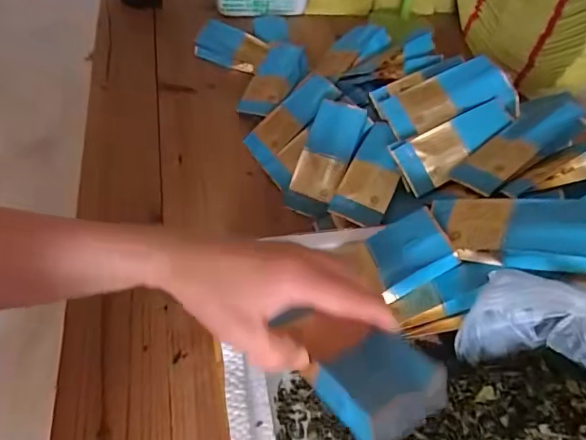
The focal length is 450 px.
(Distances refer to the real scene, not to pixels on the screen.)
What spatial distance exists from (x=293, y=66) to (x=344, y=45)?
0.253 feet

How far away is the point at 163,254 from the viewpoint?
27.1 centimetres

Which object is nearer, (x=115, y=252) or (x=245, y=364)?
(x=115, y=252)

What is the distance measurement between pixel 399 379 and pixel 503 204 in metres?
0.17

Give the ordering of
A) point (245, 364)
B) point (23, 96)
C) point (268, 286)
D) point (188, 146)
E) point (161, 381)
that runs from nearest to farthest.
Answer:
point (268, 286)
point (245, 364)
point (161, 381)
point (188, 146)
point (23, 96)

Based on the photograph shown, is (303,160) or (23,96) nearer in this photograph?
(303,160)

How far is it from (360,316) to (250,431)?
0.11 metres

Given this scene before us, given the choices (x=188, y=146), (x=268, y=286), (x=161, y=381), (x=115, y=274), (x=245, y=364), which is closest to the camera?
(x=268, y=286)

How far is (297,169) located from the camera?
19.64 inches

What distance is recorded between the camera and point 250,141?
0.56 m

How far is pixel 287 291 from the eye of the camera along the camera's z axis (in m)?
0.26

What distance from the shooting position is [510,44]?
28.41 inches

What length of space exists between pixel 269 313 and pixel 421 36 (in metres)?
0.46

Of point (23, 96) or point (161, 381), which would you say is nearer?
point (161, 381)

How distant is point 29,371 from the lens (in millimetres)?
702

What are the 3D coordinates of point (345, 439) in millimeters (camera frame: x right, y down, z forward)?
(38, 159, 326)

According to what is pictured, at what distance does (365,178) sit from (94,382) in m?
0.30

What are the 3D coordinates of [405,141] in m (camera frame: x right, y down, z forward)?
(0.114, -0.079, 0.451)

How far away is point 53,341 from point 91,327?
0.40 m

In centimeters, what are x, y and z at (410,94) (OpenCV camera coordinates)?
(12.8, -13.7, 48.5)

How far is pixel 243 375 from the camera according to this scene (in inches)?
13.07

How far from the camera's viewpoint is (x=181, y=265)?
265 millimetres

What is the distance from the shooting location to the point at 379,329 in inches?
10.92
